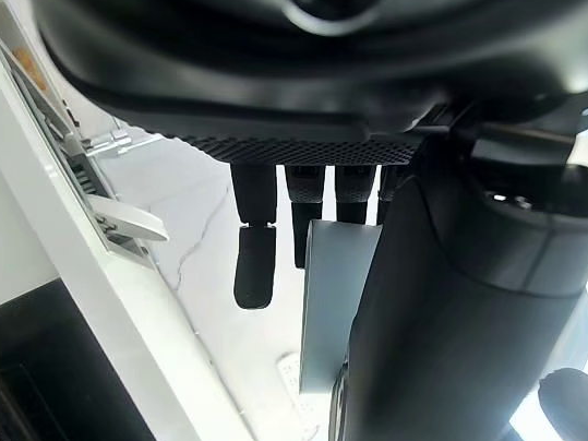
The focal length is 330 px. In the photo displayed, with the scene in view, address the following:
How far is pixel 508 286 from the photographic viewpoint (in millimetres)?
56

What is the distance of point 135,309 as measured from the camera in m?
0.425

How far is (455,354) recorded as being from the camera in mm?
65

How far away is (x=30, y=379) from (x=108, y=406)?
0.086 meters

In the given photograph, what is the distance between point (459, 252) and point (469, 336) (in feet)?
0.062

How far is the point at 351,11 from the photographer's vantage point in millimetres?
48

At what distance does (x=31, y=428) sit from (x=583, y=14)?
1.754 feet

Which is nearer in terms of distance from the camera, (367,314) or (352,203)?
(367,314)

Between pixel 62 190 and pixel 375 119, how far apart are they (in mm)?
447

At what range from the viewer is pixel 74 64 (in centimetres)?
5.9

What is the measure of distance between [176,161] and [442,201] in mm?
976

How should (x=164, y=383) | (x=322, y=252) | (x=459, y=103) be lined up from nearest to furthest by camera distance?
(x=459, y=103) < (x=322, y=252) < (x=164, y=383)

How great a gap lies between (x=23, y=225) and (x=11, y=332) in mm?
118

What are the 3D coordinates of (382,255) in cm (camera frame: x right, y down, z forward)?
(2.0, 0.8, 7.4)

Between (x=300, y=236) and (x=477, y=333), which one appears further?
(x=300, y=236)

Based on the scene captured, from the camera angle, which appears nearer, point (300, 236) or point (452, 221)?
point (452, 221)

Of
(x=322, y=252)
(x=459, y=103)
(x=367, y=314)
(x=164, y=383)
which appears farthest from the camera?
(x=164, y=383)

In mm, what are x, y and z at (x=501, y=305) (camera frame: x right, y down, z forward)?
(39, 16, 58)

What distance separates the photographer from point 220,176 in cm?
98.3

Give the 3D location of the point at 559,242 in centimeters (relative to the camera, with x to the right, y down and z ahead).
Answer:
(4.4, 0.4, 5.0)

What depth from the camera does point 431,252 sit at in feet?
0.200

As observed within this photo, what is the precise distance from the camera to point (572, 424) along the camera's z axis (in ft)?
0.296

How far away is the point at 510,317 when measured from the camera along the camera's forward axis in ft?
0.190
